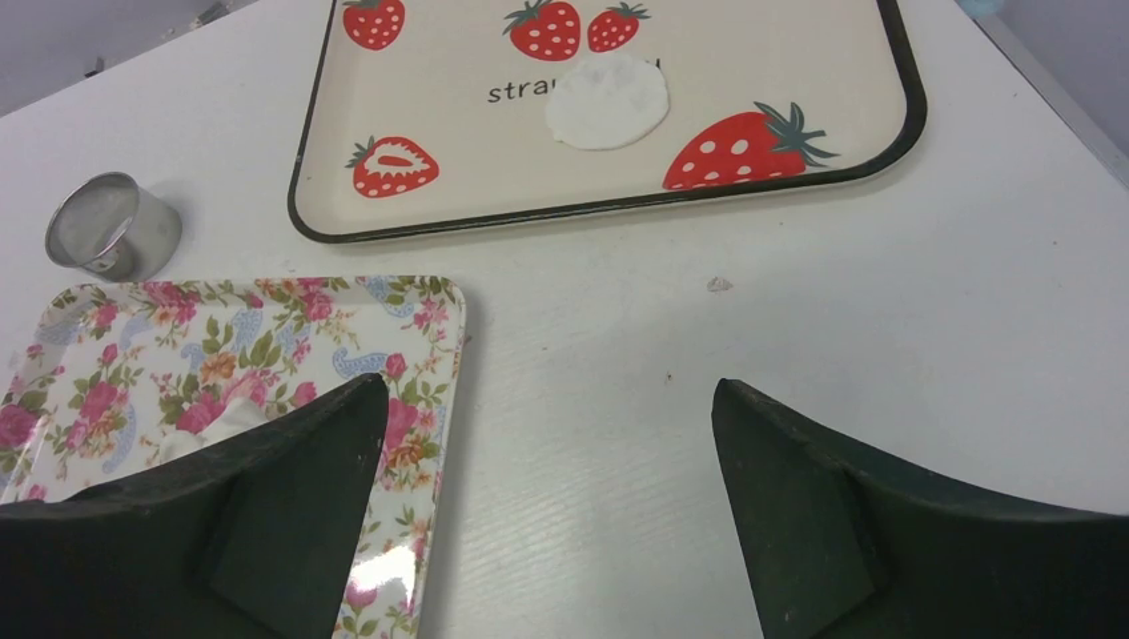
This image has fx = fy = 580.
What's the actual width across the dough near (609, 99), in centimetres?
The dough near (609, 99): about 7.2 cm.
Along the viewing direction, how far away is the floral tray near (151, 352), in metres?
0.359 m from the camera.
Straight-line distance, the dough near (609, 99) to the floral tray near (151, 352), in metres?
They're about 0.324 m apart.
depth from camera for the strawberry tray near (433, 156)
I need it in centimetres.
It's roughly 35.8 cm from the lens.
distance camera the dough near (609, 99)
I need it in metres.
0.341 m, roughly.
